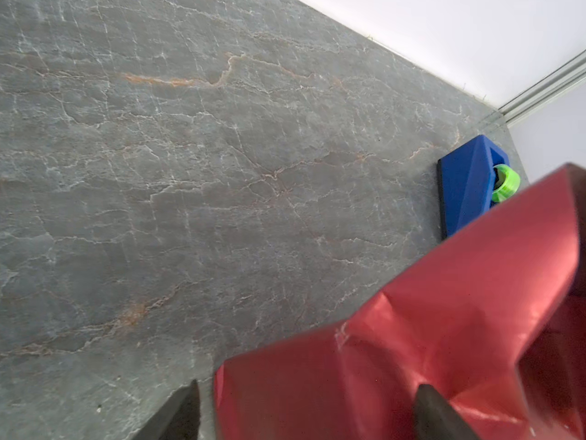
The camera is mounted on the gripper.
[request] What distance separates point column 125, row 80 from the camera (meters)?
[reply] Roughly 0.243 meters
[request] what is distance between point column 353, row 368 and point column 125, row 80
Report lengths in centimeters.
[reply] Roughly 25.3 centimeters
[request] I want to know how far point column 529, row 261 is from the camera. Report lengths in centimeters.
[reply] Roughly 8.4 centimeters
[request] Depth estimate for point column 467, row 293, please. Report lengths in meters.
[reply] Roughly 0.088 meters
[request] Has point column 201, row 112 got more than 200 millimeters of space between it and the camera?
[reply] Yep
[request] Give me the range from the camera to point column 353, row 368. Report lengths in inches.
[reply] Roughly 3.6 inches
